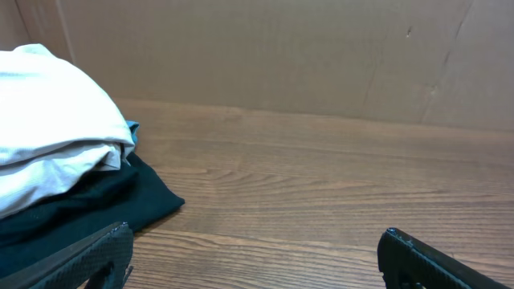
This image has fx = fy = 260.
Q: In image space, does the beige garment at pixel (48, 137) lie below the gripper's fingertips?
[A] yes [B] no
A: B
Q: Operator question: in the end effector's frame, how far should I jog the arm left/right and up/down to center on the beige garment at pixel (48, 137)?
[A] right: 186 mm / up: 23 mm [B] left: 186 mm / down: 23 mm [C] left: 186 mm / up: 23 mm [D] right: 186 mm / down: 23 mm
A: B
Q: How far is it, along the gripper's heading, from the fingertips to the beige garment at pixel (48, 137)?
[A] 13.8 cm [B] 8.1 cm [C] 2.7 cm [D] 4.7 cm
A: A
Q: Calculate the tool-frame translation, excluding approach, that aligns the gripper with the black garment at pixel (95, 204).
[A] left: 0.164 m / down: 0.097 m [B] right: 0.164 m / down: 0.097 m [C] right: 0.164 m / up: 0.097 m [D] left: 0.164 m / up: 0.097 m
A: A
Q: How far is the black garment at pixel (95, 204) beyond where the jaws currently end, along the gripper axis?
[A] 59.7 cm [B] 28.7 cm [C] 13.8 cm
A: C
